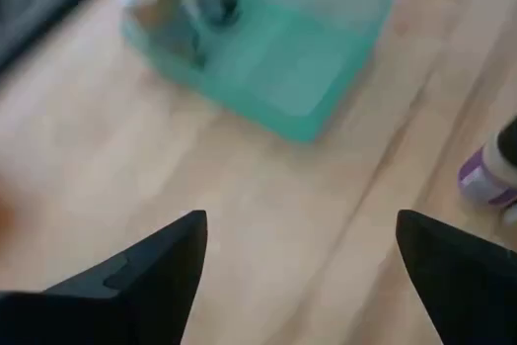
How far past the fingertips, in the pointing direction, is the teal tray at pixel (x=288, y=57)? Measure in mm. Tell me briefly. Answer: Around 321 millimetres to go.
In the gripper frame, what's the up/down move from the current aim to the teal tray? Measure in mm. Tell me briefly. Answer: Around 51 millimetres up, I think.
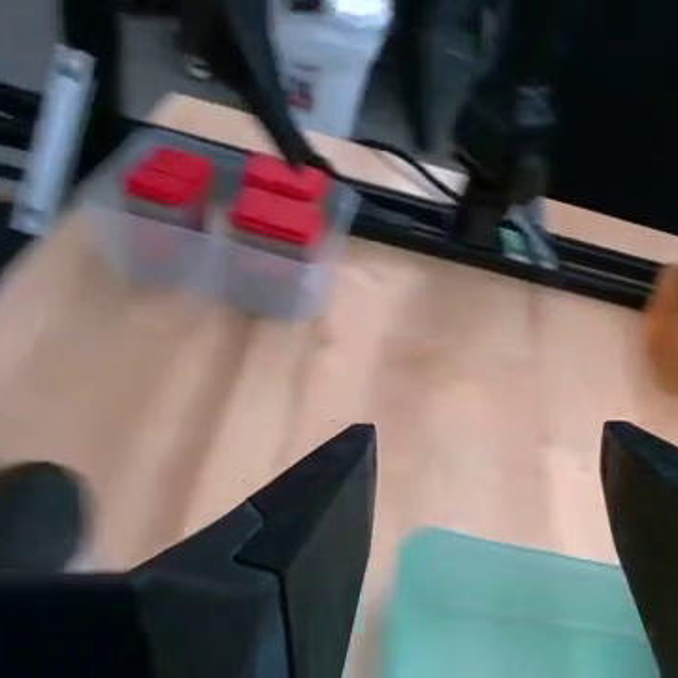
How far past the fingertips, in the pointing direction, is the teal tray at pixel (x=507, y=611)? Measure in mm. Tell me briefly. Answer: Around 190 millimetres to go.
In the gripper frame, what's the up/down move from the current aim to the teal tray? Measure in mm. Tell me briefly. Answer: Around 224 millimetres down, I think.
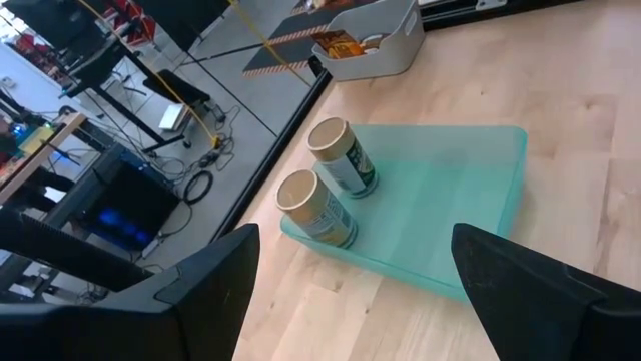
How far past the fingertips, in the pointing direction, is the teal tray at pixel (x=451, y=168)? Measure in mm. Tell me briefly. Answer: Around 310 millimetres to go.
